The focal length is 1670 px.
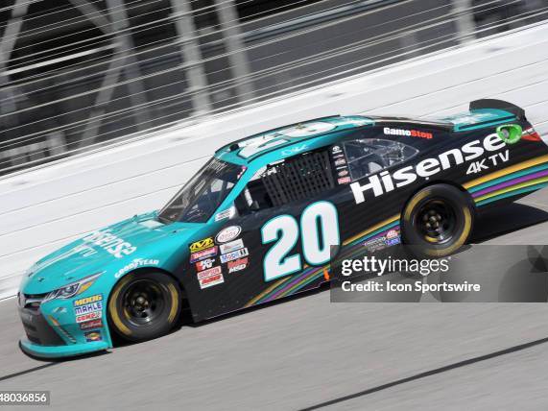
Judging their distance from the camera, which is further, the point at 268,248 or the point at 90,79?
the point at 90,79

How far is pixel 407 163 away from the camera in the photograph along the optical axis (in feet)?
46.5

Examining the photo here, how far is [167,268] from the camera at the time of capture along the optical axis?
13.2 m

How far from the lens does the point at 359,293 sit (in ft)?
45.1

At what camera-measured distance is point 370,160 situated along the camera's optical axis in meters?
14.1

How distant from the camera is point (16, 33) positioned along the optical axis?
18365 mm

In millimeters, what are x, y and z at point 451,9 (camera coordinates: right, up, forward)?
(2280, 2520, 21449)

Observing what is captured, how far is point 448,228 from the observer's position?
14.5 m

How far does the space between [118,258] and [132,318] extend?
0.52 metres

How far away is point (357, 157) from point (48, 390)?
3.47 meters

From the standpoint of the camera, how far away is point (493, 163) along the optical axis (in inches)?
572

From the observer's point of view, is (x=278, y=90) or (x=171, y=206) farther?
(x=278, y=90)

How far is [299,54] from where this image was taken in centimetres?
2069

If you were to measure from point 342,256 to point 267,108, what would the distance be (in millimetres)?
6628

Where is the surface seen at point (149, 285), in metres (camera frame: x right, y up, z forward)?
(-0.99, -0.64, 13.32)

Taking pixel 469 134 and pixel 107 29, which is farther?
pixel 107 29

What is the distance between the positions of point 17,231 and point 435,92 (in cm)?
567

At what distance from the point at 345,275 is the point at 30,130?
6.29 meters

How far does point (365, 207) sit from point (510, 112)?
217 cm

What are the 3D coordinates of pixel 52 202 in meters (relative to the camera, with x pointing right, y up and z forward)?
(-2.44, 0.04, 18.43)

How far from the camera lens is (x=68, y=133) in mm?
19270
